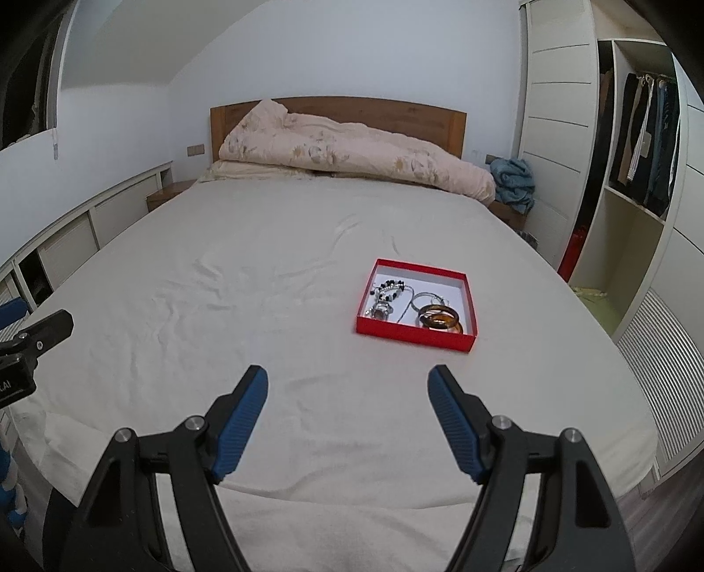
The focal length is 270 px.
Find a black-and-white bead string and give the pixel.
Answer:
(389, 287)

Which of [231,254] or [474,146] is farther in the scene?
[474,146]

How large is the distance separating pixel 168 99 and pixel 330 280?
2.169 m

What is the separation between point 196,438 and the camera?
6.5cm

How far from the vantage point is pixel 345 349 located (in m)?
0.415

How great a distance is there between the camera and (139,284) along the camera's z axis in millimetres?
521

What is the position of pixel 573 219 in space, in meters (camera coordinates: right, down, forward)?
(1.256, -0.430, 1.081)

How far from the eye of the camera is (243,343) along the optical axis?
0.410 meters

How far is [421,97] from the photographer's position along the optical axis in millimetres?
1408

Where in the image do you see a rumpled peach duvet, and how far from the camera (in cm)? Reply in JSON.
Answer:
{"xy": [352, 155], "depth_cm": 127.8}

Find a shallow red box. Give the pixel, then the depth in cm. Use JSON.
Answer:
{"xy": [469, 303], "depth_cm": 47.8}

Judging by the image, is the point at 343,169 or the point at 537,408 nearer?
the point at 537,408

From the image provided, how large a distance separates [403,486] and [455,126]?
1.960 metres

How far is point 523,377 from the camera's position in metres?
0.370

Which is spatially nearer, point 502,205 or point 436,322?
point 436,322

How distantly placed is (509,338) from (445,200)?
2.993ft

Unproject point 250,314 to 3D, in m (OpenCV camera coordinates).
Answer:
(-0.179, 0.032, 0.466)

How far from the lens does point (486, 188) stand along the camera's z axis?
1.268m

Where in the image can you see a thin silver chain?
(409, 304)

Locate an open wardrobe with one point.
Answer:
[633, 175]

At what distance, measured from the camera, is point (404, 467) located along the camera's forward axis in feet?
0.871

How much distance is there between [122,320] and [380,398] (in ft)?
1.735
